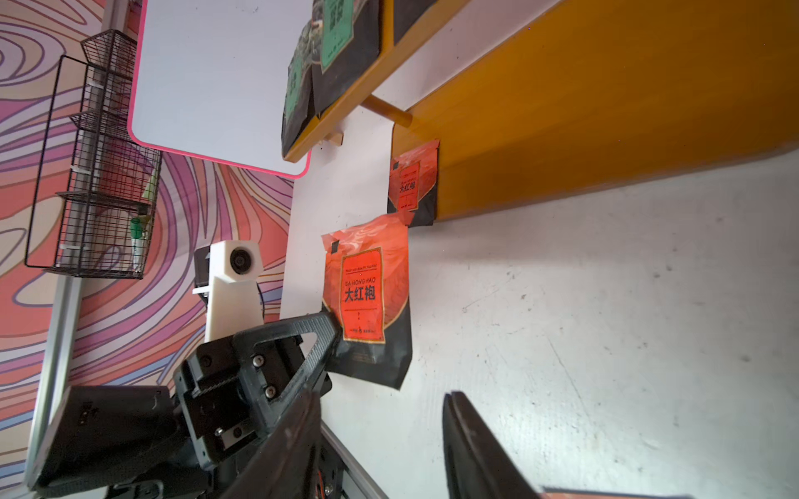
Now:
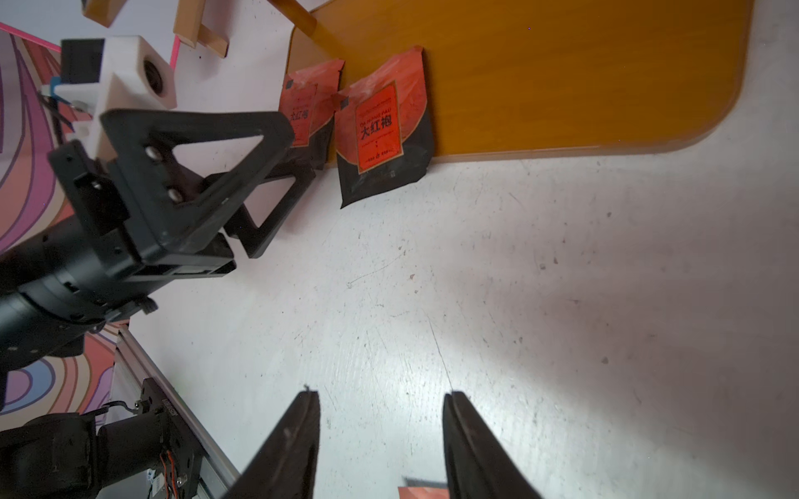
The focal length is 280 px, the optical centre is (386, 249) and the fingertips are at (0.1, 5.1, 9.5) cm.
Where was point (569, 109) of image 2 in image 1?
[657, 139]
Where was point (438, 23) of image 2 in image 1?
[518, 97]
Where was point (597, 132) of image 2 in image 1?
[690, 153]
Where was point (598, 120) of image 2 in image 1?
[688, 143]
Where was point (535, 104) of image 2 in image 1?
[621, 141]
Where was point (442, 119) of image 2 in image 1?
[533, 169]
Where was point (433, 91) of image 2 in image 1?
[521, 148]
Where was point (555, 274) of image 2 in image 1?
[671, 280]
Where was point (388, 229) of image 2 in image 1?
[495, 258]
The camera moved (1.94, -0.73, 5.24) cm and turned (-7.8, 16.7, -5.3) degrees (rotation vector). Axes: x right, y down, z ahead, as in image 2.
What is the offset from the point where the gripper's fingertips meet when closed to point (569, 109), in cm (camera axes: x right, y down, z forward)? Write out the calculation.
Same point in image 1: (657, 139)
Lens distortion: small
With the camera's turn undone = (657, 139) rotated by (7.8, -16.7, 5.3) degrees = (548, 139)
Disparity in y = 139 - 109 = 30 px
Pixels from centre = 139 - 249 = -110 px
Depth = (focal length * move down - pixels from centre * move ahead) / disparity = (280 * (-0.73) - (-110) * 5.24) / 30 = (-204.4 - (-576.4)) / 30 = 372 / 30 = 12.4 cm
Right of the camera ~ 8.2 cm
Down from the camera ~ -5.8 cm
From the fingertips = (right, down, depth) - fingertips = (8.2, -5.8, 12.4) - (0.1, 5.1, 9.5) = (8.1, -10.9, 2.9) cm
Is that point where the fingertips would close? no
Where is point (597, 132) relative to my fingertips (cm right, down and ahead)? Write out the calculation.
Same point in image 1: (690, 153)
Lens distortion: small
With the camera's turn undone = (690, 153) rotated by (7.8, -16.7, 5.3) degrees = (567, 156)
Disparity in x = 567 - 597 = -30 px
Pixels from centre = 567 - 386 = 181 px
Depth = (focal length * move right - pixels from centre * move ahead) / disparity = (280 * 1.94 - 181 * 5.24) / (-30) = (543.2 - 948.44) / (-30) = -405.24 / (-30) = 13.5 cm
Right of the camera ~ 10.3 cm
Down from the camera ~ -5.3 cm
From the fingertips = (right, down, depth) - fingertips = (10.3, -5.3, 13.5) - (0.1, 5.1, 9.5) = (10.2, -10.4, 4.0) cm
Is that point where the fingertips would close? no
